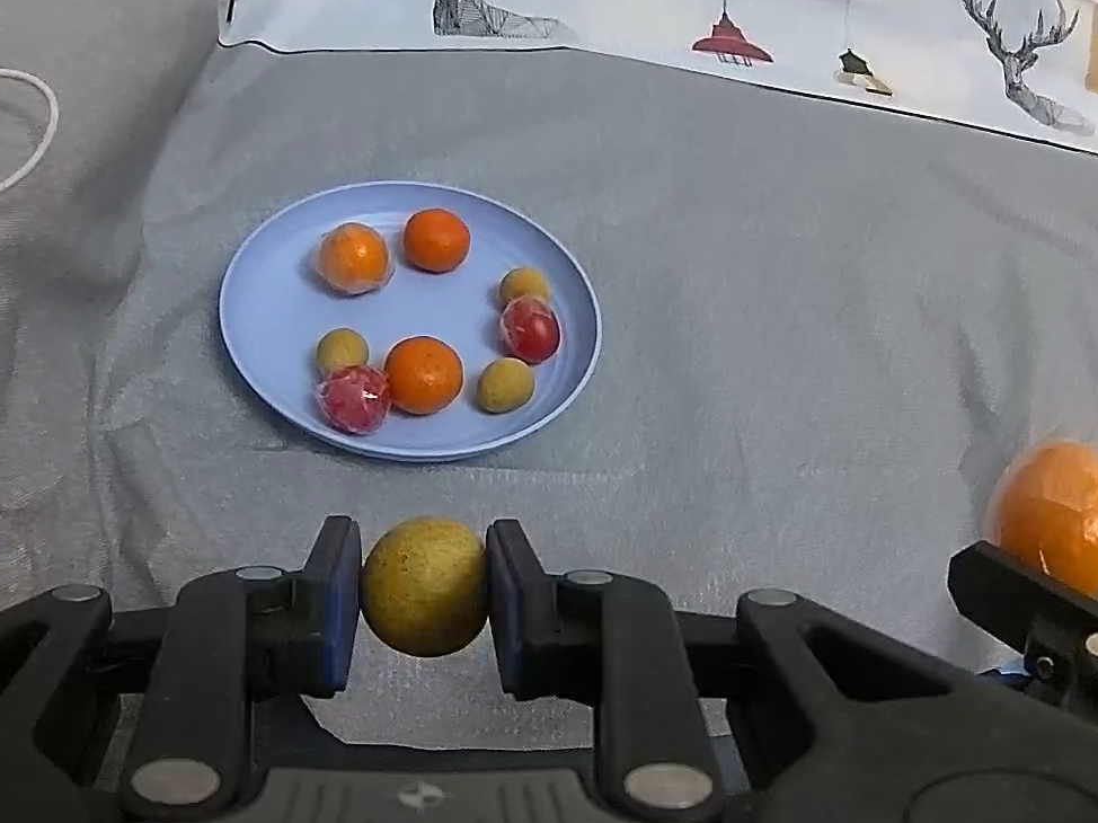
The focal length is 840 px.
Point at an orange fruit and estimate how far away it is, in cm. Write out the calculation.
Position in the image: (423, 369)
Edges: (416, 336), (434, 411)
Apparent size = √((434 − 416)² + (411 − 336)²) = 77 px
Physical size ≈ 3.7 cm
Distance = focal length × physical size ÷ apparent size = 840 × 3.7 ÷ 77 = 40.4 cm
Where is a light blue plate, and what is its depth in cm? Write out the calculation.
Position in the image: (279, 308)
Edges: (221, 321), (599, 321)
Apparent size = 599 − 221 = 378 px
Physical size ≈ 19.7 cm
Distance = focal length × physical size ÷ apparent size = 840 × 19.7 ÷ 378 = 43.8 cm
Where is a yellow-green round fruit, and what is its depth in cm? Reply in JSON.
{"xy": [428, 567], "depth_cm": 12.6}
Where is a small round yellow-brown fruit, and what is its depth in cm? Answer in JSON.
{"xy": [341, 348], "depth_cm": 41.0}
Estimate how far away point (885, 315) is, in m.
0.491
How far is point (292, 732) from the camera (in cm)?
30.3
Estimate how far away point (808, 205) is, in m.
0.564
